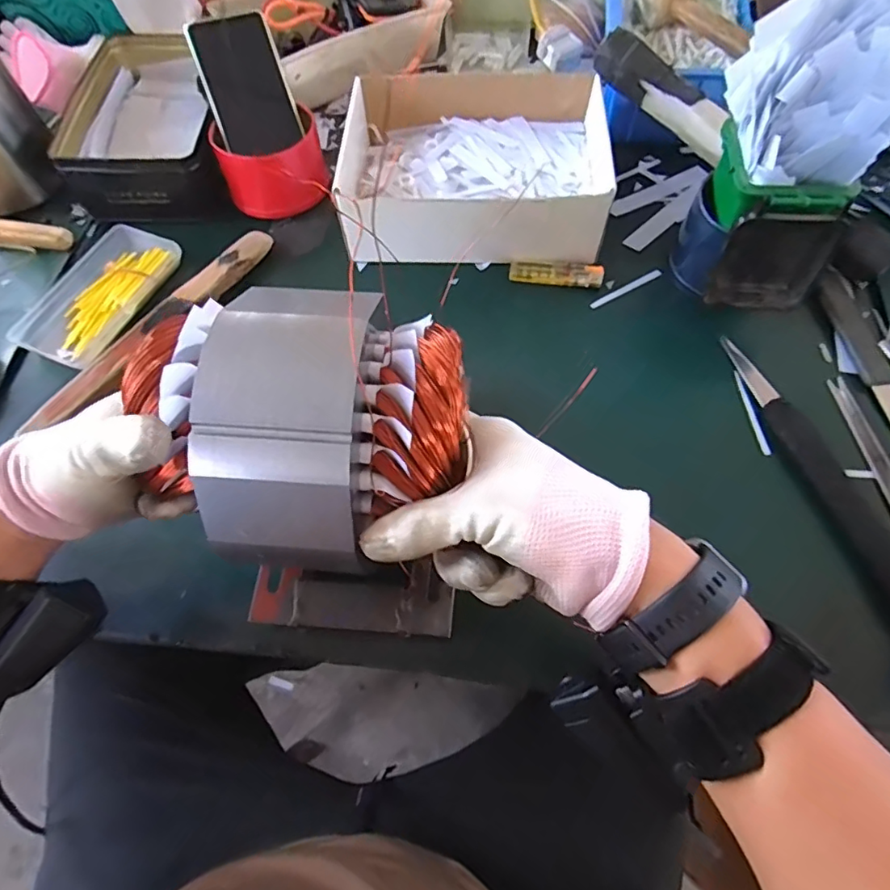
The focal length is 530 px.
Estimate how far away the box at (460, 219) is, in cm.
52.0
